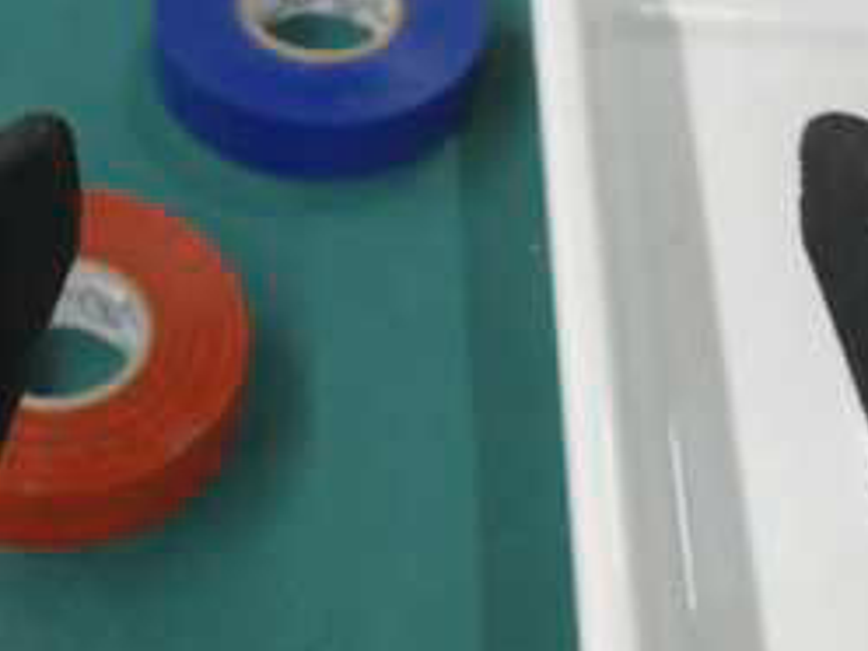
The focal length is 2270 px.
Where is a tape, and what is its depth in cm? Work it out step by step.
Pixel: (316, 22)
Edges: (155, 36), (484, 36)
Span in pixels = 484 - 155 = 329 px
Physical span: about 7.0 cm
Distance = focal length * physical span / span in pixels = 2270 * 7.0 / 329 = 48.3 cm
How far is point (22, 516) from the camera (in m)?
0.41
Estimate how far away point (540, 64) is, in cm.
46.5
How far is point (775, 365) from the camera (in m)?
0.46
